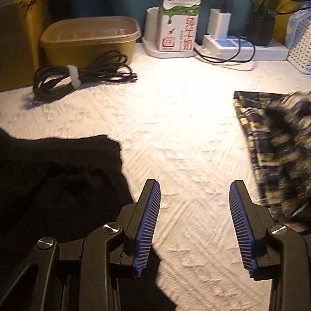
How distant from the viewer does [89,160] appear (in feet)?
0.62

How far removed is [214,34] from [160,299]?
1.442ft

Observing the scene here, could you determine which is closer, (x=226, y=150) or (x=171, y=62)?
(x=226, y=150)

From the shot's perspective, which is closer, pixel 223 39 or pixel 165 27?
pixel 165 27

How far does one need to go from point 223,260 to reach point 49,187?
15.4cm

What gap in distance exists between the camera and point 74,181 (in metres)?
0.18

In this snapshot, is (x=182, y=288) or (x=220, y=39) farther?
(x=220, y=39)

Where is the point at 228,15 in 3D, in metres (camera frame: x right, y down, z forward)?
(0.131, -0.269, 0.357)

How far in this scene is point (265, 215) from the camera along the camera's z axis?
8.6 cm

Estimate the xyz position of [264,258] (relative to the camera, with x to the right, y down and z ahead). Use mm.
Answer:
(36, 38, 67)

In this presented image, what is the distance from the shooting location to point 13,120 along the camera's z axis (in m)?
0.26

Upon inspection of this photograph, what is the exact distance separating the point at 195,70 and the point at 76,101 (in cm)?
20.0

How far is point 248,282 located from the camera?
0.15 meters

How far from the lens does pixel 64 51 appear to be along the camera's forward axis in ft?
0.98

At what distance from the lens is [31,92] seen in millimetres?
294

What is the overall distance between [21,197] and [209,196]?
0.557ft

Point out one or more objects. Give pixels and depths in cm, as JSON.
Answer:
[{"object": "tan lidded box", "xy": [90, 37], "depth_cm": 29.4}, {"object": "black garment", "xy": [14, 180], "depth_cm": 17.6}, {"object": "white textured cloth", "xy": [182, 125], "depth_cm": 26.4}]

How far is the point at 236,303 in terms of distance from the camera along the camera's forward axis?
0.14 meters
